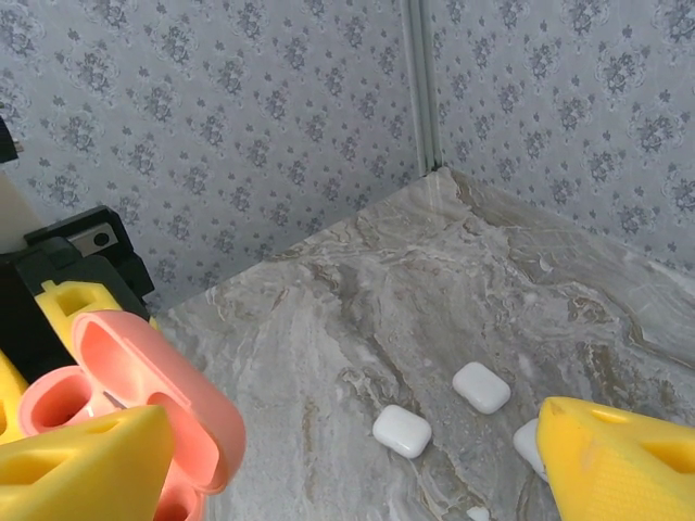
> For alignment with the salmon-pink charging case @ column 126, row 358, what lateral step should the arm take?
6.1 cm to the left.
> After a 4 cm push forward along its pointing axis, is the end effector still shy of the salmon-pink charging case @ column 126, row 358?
No.
